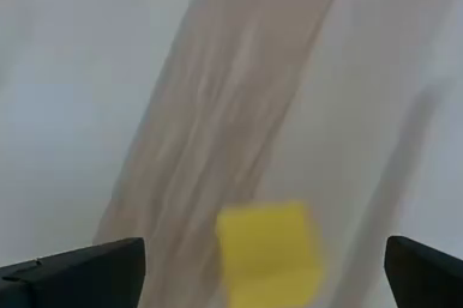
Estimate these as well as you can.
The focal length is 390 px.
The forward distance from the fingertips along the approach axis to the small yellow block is 1.1 inches.
